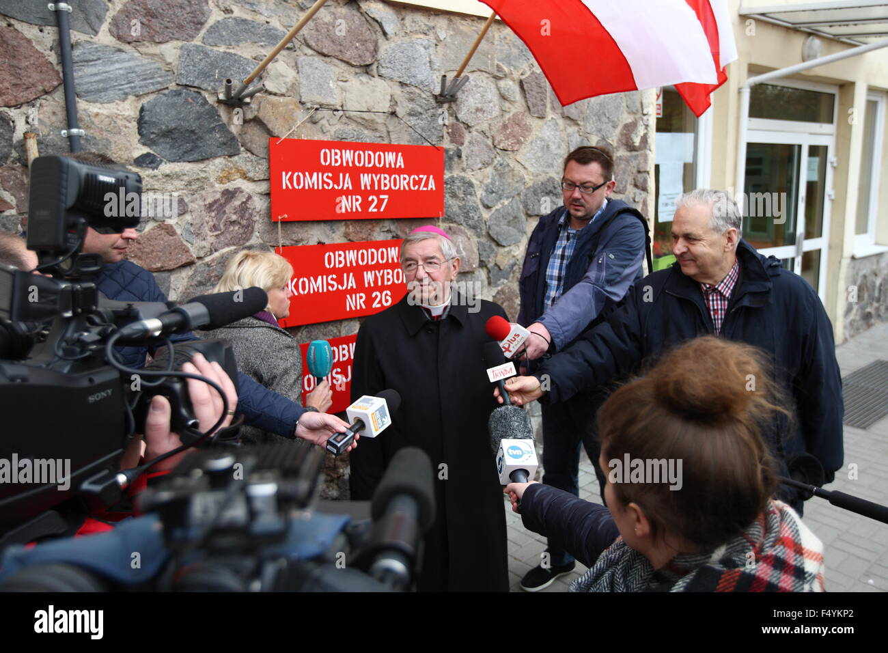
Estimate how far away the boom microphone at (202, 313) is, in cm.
126.8
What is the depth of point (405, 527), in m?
0.668
